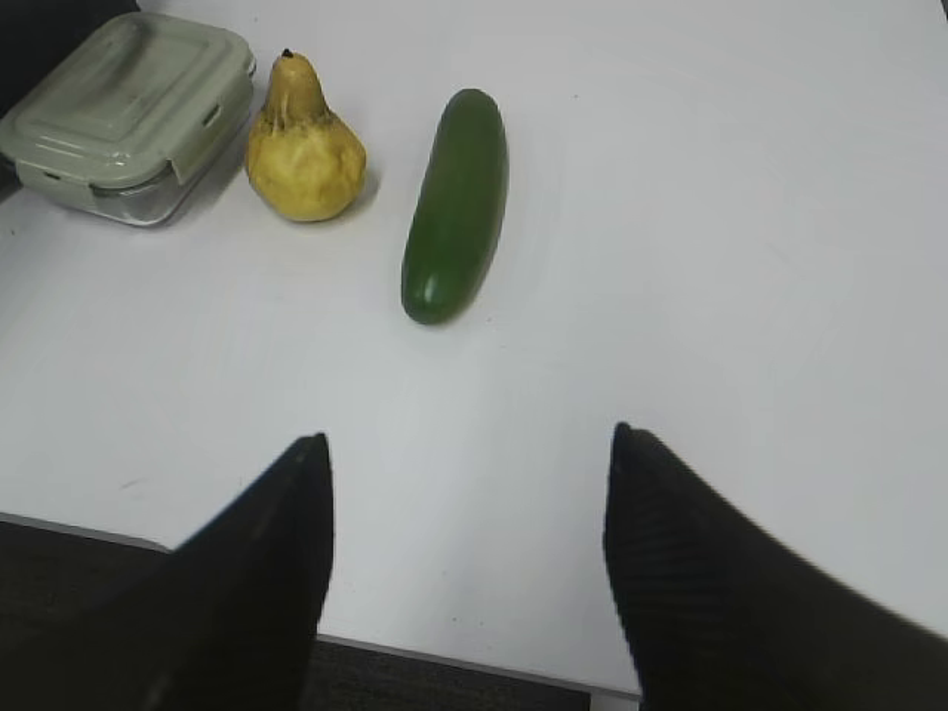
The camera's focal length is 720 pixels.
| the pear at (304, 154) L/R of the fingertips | left |
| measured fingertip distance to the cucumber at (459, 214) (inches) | 11.1 |
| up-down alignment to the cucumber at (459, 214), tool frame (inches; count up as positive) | -1.3 |
